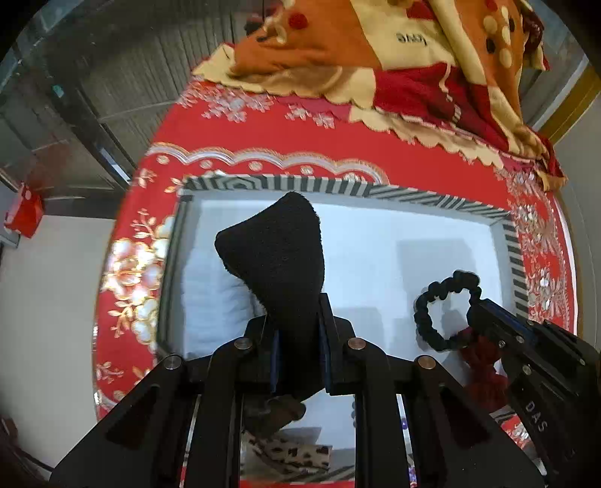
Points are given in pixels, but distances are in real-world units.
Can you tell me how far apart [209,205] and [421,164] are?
0.233 metres

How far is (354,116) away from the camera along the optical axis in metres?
0.243

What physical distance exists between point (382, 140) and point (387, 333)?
0.207 meters

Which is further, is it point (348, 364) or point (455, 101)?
point (455, 101)

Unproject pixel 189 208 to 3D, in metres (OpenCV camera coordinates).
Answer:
(-0.088, -0.030, 0.174)

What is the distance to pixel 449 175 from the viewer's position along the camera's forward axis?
23.1cm

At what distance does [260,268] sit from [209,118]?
0.233 metres

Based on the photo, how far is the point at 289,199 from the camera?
0.378 feet

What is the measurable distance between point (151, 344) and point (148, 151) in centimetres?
19.6

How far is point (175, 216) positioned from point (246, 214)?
61 mm

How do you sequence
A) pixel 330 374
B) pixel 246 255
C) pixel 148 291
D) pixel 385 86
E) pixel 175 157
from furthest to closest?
pixel 385 86 → pixel 175 157 → pixel 148 291 → pixel 246 255 → pixel 330 374

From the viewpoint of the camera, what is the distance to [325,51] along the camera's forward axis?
0.772ft

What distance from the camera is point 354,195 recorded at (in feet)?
0.606

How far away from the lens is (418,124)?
250mm

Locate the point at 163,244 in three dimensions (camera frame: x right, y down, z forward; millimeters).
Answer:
(-121, -1, 185)

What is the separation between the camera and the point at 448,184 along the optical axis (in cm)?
22.6

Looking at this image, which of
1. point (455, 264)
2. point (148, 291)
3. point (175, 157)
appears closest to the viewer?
point (148, 291)

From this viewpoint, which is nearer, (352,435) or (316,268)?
(316,268)

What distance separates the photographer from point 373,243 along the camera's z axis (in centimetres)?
19.1

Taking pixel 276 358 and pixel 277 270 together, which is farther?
pixel 277 270

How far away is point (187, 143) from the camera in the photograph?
220 millimetres

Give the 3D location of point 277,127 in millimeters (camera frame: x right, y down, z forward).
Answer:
(-22, -132, 235)

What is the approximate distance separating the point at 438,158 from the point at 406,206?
0.380 feet
